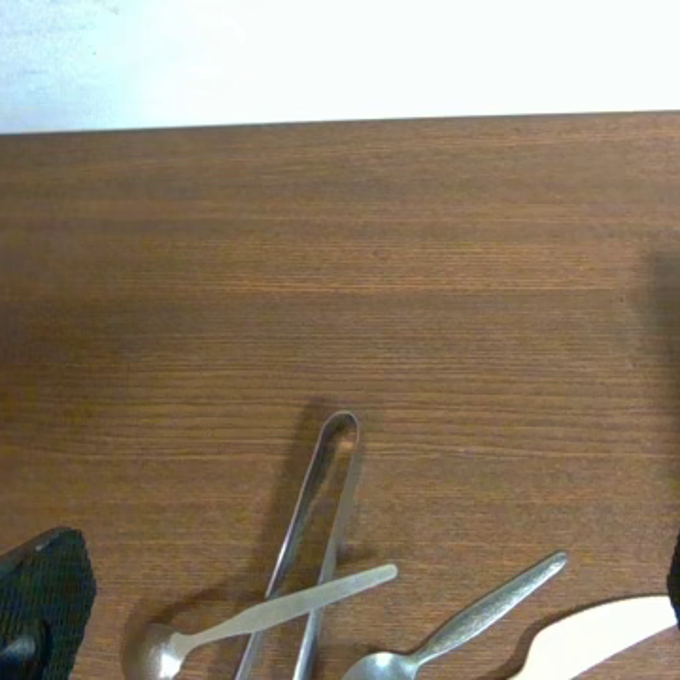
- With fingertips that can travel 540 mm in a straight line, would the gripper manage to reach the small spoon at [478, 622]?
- yes
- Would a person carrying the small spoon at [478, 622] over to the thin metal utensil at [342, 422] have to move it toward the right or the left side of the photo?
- left
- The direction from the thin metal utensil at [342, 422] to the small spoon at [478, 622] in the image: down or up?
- down
